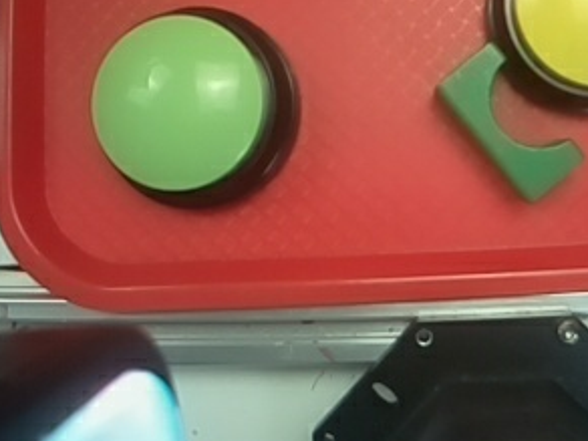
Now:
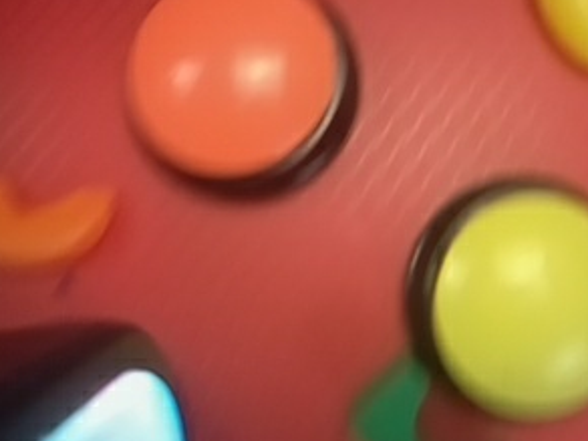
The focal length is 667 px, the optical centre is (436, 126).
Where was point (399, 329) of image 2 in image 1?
[478, 38]
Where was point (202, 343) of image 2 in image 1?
[313, 35]
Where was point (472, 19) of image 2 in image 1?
out of view
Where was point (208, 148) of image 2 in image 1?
out of view
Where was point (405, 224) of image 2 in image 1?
out of view
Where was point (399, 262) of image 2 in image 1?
out of view
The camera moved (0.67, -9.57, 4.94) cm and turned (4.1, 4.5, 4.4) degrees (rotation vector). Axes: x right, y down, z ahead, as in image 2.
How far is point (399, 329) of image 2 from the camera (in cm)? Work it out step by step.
Same point in image 1: (478, 38)
Lens distortion: small
With the camera's turn undone = (478, 38) rotated by (-4.1, -4.5, -4.4) degrees = (420, 85)
Disparity in y = 85 − 329 = -244 px
Pixels from centre = 85 − 126 = -41 px
Depth = (focal length × move down − pixels from centre × move ahead) ÷ disparity = (667 × (-9.57) − (-41) × 4.94) ÷ (-244) = (-6383.19 − (-202.54)) ÷ (-244) = -6180.65 ÷ (-244) = 25.3 cm
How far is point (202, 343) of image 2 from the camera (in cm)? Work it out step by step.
Same point in image 1: (313, 35)
Lens distortion: small
With the camera's turn undone = (313, 35) rotated by (-4.1, -4.5, -4.4) degrees = (254, 94)
Disparity in y = 94 − 343 = -249 px
Pixels from centre = 94 − 126 = -32 px
Depth = (focal length × move down − pixels from centre × move ahead) ÷ disparity = (667 × (-9.57) − (-32) × 4.94) ÷ (-249) = (-6383.19 − (-158.08)) ÷ (-249) = -6225.11 ÷ (-249) = 25.0 cm
